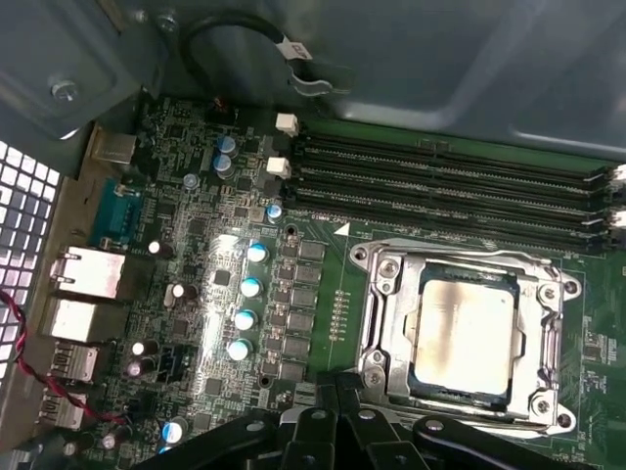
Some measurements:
What depth would a depth sensor at the camera report for the cpu located at (462,336)?
A) 78 mm B) 163 mm
=> B)
distance from camera to the surface at (609,338)?
A) 170 mm B) 45 mm C) 87 mm D) 333 mm
=> A)
What distance separates the surface at (262,80) from the camera?
A) 863 mm B) 502 mm C) 291 mm D) 169 mm
=> D)
what's the real distance the cpu located at (462,336) to the surface at (262,80)
A) 140 mm B) 66 mm
=> A)
Along the viewing direction, how far away is the surface at (408,379)?
A) 163 mm B) 269 mm C) 99 mm
=> A)
Estimate the camera's range to the surface at (235,338).
A) 305 mm B) 171 mm C) 96 mm
=> B)
Find the depth of the surface at (479,238).
A) 300 mm B) 177 mm
=> B)
I'd like the distance from the camera to the surface at (244,303).
A) 174 mm B) 90 mm
=> A)
